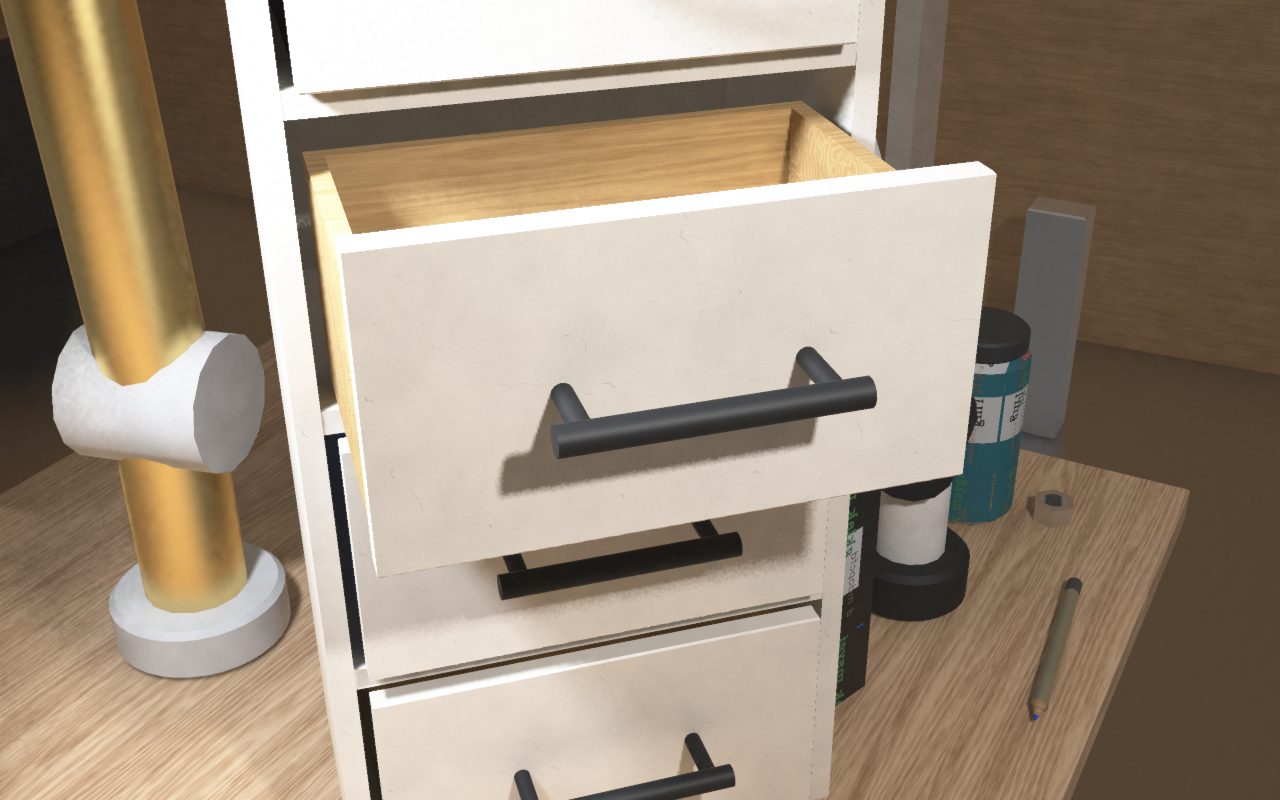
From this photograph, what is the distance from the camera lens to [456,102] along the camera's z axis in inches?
21.84

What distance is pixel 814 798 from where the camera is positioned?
789 millimetres

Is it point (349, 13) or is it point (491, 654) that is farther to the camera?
point (491, 654)

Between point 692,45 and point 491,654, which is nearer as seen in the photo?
point 692,45

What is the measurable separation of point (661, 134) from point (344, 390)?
0.176 metres

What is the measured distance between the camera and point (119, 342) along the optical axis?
2.598ft

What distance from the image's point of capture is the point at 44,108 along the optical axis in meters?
0.724

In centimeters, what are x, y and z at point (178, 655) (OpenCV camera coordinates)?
(-27.5, 15.2, 87.0)

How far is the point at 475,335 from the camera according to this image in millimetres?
461

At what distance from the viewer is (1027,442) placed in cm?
296.4

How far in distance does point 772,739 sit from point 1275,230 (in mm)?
2715

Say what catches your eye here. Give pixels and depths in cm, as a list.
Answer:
- pen (1056, 647): 88.7 cm

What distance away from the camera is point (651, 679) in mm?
700

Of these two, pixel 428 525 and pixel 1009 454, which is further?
pixel 1009 454

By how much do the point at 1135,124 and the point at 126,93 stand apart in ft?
9.010

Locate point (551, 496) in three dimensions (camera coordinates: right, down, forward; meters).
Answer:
(-0.030, 0.033, 0.497)

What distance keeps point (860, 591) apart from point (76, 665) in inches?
18.80

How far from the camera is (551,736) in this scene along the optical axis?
0.698 meters
